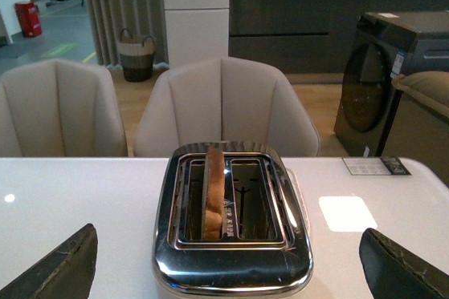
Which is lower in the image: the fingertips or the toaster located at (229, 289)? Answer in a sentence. The toaster located at (229, 289) is lower in the image.
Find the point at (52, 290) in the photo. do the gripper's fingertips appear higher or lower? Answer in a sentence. In the photo, the gripper's fingertips appear higher than the point at (52, 290).
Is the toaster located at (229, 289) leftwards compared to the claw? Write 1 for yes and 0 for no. 0
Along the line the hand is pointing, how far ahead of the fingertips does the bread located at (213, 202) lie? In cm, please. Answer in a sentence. Ignoring sideways offset, the bread located at (213, 202) is ahead of the fingertips along the gripper's pointing direction by 18.7 cm.
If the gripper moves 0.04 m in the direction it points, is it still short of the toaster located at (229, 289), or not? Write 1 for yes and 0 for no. 1
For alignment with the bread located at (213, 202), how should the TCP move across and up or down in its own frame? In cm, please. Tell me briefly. Move 0.3 cm right and 12.5 cm down.
